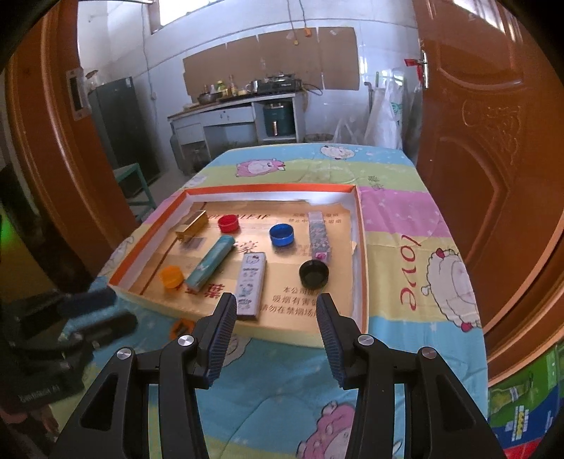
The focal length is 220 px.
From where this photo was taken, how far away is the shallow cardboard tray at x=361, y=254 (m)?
0.218 meters
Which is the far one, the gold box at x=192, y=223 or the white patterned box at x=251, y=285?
the gold box
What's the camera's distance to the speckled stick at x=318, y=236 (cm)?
24.1 centimeters
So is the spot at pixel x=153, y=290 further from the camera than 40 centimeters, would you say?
no
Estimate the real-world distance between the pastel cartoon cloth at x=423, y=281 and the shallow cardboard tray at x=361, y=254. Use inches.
3.2 inches
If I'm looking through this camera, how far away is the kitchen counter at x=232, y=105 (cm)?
149.7 centimeters
